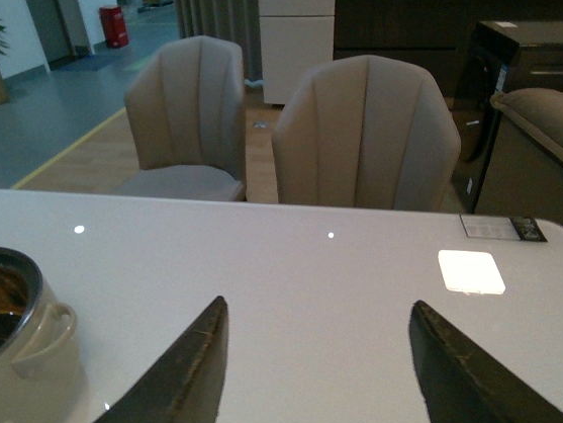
Which one's further back, the bright white square at (472, 270) or the spot at pixel (102, 331)?
Answer:
the bright white square at (472, 270)
Quick check: how far is the spot at pixel (55, 334) from the spot at pixel (102, 331) in centimeters?
Answer:
14.1 centimeters
Okay, the spot at pixel (183, 275) versus the spot at pixel (55, 334): which one's closer to the camera?
Answer:
the spot at pixel (55, 334)
Does the spot at pixel (426, 263) appear deeper in the image than the spot at pixel (502, 409)?
Answer:
yes
Find the distance between the spot at pixel (502, 409) and the bright white square at (472, 270). [centimeters]
Answer:
64.7 centimeters
